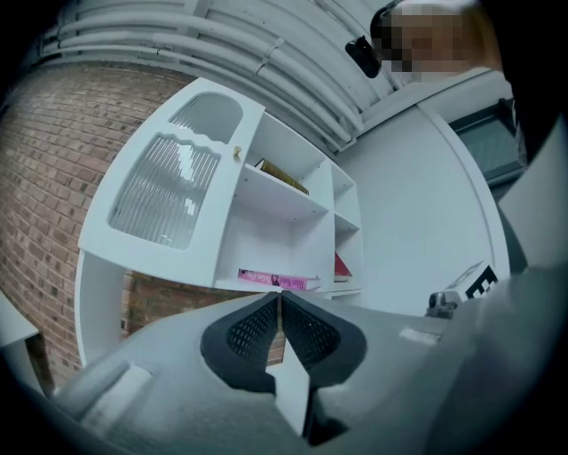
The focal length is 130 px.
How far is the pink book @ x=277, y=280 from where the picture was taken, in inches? 14.1
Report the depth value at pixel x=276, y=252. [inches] 24.9
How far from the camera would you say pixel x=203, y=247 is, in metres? 0.245
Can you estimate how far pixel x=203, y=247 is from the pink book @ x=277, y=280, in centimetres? 21.2
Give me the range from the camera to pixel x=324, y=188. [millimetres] 628
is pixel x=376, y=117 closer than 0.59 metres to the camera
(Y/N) N.
